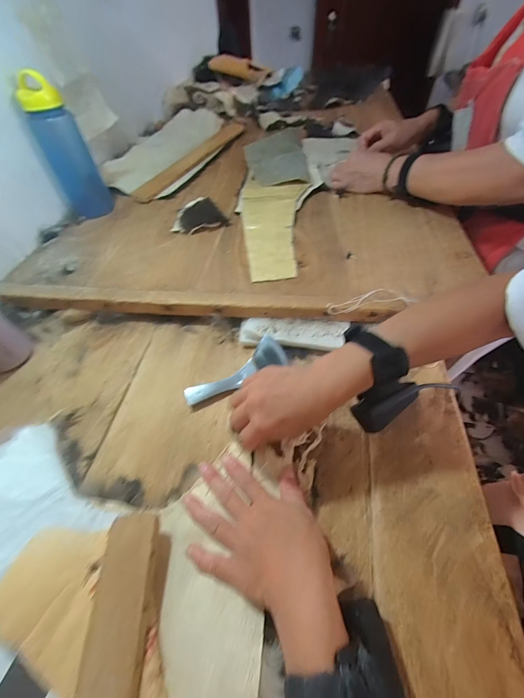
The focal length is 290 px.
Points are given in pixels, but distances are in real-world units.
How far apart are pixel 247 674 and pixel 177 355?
338 millimetres

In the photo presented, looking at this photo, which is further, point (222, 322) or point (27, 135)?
point (27, 135)

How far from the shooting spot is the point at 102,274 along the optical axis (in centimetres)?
49.7

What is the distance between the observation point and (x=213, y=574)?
0.258m

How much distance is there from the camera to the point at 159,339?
0.455 m

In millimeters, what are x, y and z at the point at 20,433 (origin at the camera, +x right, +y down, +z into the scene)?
(-281, 98, 342)

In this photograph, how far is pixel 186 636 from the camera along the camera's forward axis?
9.24 inches

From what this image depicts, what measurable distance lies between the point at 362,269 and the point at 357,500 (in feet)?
1.063

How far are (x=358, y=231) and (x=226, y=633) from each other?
55.7 centimetres

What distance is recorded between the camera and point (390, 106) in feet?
3.307

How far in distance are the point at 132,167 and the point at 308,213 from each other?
0.473 metres

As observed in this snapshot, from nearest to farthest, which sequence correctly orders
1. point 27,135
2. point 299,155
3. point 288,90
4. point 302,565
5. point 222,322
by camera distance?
point 302,565
point 222,322
point 27,135
point 299,155
point 288,90

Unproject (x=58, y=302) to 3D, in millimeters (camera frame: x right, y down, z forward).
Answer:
(-322, -74, 465)

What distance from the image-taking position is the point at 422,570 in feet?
0.848

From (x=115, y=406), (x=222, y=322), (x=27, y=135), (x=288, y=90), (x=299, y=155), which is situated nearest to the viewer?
(x=115, y=406)

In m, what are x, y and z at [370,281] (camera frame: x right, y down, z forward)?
(0.162, -0.101, 0.439)

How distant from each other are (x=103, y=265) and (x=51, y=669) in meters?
0.502

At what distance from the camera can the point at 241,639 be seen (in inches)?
9.07

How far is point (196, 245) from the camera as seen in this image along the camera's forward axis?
532 mm

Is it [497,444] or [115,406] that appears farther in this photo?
[497,444]

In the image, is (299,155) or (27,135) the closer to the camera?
(27,135)

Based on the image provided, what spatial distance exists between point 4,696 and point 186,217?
23.97 inches

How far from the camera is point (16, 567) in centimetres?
26.0
